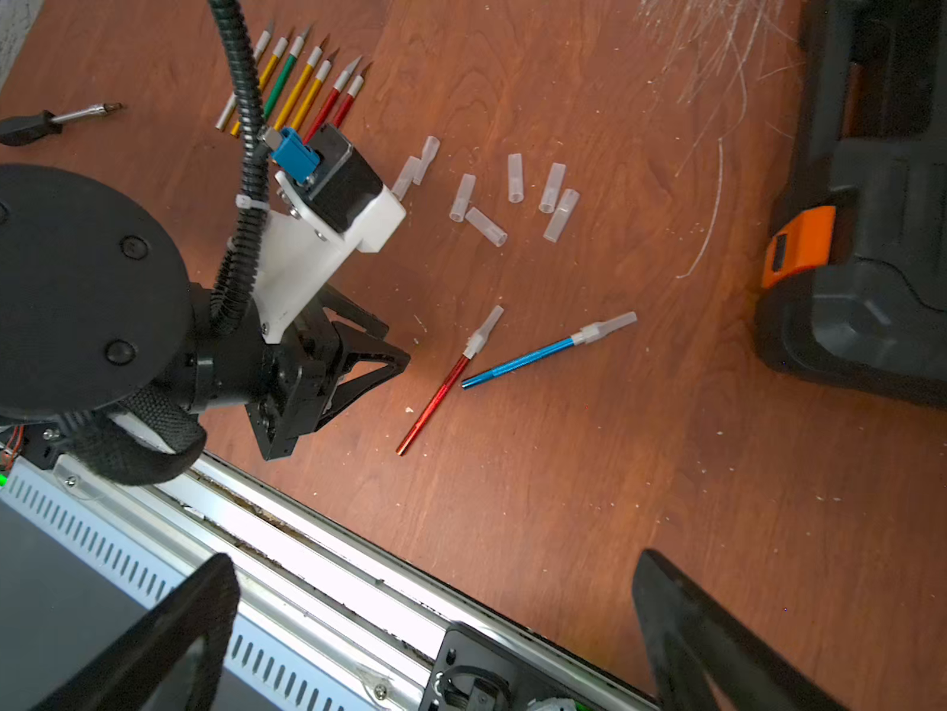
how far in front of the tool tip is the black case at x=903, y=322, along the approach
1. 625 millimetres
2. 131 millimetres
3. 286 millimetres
2
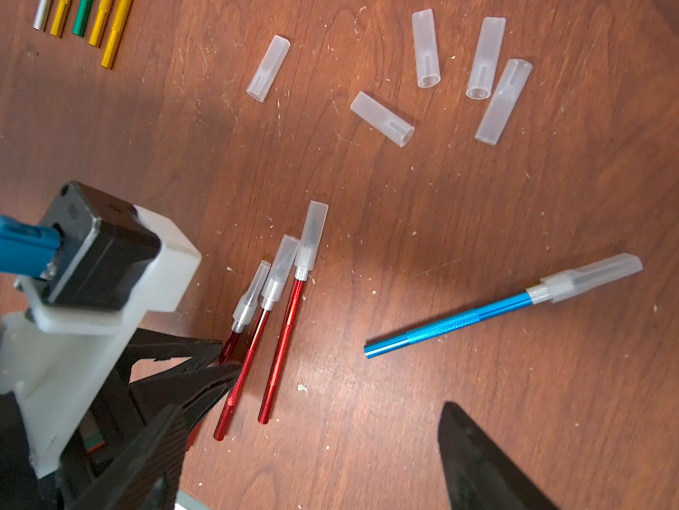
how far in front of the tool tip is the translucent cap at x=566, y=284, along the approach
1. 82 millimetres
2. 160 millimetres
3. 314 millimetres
1
